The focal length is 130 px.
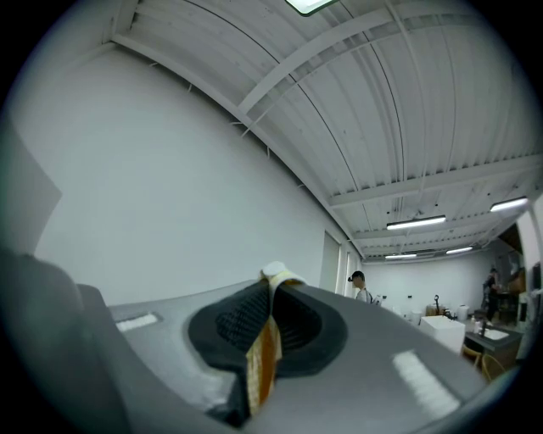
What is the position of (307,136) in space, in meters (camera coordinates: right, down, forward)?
(0.387, -0.935, 1.284)

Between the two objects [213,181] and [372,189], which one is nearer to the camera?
[213,181]

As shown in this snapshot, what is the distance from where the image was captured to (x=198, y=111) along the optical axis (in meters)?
0.854

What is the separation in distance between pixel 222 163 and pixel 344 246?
3.748 metres

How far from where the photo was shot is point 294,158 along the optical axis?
1.520 m

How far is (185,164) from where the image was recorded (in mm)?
773

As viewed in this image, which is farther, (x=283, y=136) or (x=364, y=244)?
(x=364, y=244)

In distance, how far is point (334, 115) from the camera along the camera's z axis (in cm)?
100.1

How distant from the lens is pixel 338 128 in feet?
3.646

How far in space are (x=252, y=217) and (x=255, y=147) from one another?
79.3 cm

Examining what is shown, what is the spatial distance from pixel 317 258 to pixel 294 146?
166.3 cm

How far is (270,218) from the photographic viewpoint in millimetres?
1313

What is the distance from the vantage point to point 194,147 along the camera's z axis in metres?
0.831

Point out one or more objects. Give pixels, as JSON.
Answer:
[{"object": "pinched cloth", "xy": [261, 356]}]

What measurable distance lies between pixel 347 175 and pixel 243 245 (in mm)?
1686

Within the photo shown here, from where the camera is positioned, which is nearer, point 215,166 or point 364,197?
point 215,166

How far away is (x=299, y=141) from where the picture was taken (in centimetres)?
136.6

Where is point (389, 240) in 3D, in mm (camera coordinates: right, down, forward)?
(3625, 696, 3187)
